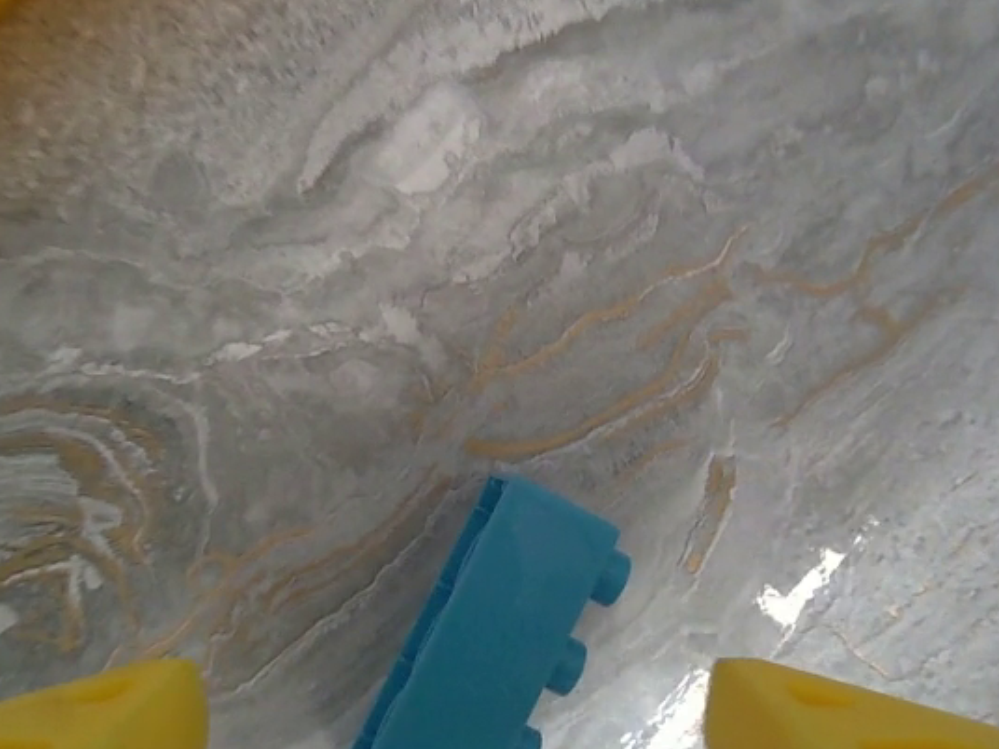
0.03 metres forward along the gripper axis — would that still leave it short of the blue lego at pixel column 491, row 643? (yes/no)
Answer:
No
